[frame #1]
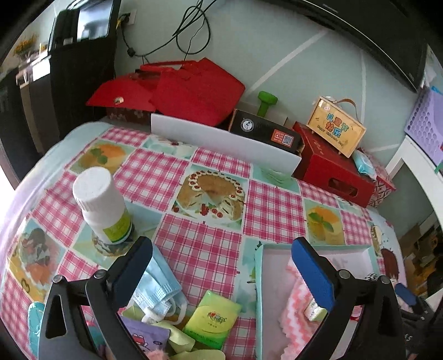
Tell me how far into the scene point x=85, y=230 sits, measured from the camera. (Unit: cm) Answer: ~19.4 centimeters
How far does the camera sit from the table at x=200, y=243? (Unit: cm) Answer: ~23.4 centimeters
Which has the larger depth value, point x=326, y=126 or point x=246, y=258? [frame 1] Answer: point x=326, y=126
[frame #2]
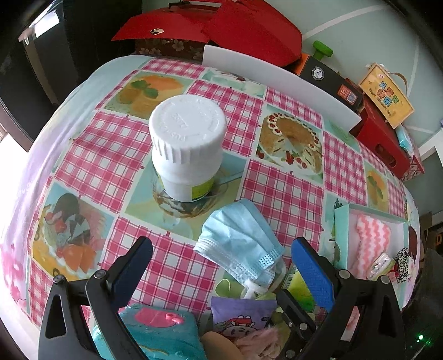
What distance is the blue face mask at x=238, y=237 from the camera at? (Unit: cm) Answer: ~15.6 centimeters
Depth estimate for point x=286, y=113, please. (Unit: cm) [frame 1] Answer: ~59.7 centimeters
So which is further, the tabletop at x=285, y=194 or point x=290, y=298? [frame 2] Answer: the tabletop at x=285, y=194
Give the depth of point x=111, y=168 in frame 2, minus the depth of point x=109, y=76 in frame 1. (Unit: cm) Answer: -29.7 centimeters
